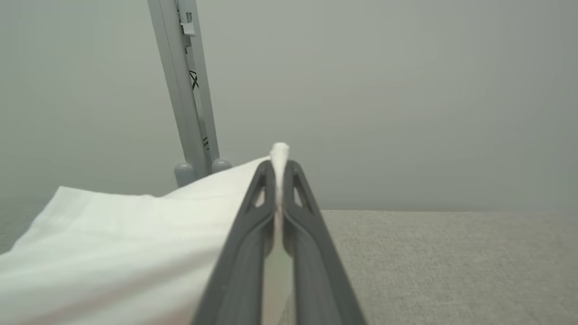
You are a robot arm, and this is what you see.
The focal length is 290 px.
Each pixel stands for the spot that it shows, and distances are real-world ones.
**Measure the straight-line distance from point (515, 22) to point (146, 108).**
Straight-line distance, point (515, 22) to point (146, 108): 23.4 inches.

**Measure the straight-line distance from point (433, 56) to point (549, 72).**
Straight-line distance, point (433, 56) to point (549, 72): 7.2 inches.

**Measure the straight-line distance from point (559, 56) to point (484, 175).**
Straight-line distance, point (559, 56) to point (484, 175): 8.7 inches.

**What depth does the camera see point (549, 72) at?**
Looking through the camera, point (549, 72) is about 17.5 inches away.

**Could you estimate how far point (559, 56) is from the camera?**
The range from the camera to point (559, 56) is 16.9 inches.

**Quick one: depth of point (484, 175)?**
The scene depth at point (484, 175) is 21.2 inches.

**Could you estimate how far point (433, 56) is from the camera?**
The estimated depth of point (433, 56) from the camera is 17.5 inches.

